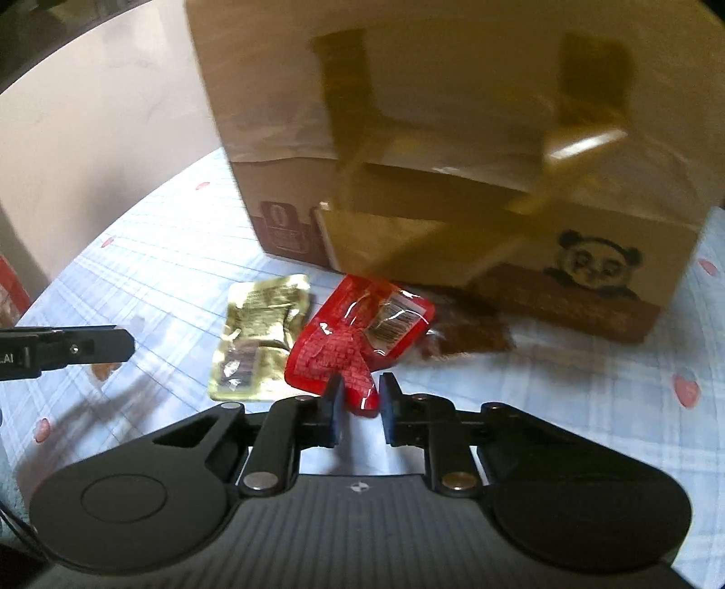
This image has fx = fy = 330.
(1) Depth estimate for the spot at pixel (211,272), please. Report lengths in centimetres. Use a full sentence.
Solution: Measured from the camera, the spot at pixel (211,272) is 28 centimetres away.
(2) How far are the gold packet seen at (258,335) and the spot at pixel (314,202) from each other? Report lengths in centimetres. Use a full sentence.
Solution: The straight-line distance between the gold packet seen at (258,335) and the spot at pixel (314,202) is 9 centimetres.
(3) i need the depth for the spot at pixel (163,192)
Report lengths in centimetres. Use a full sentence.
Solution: The range from the camera to the spot at pixel (163,192) is 47 centimetres.
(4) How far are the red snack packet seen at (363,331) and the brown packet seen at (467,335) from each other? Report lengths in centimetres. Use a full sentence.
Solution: The brown packet seen at (467,335) lies at a distance from the red snack packet seen at (363,331) of about 6 centimetres.
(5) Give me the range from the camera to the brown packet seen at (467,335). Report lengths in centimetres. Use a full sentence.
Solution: From where the picture was taken, the brown packet seen at (467,335) is about 18 centimetres away.
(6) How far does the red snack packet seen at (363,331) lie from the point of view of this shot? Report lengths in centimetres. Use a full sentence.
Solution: The distance from the camera to the red snack packet seen at (363,331) comes out to 17 centimetres.
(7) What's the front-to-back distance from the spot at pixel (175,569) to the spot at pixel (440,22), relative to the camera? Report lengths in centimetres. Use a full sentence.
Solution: The distance from the camera to the spot at pixel (440,22) exceeds that to the spot at pixel (175,569) by 7 centimetres.
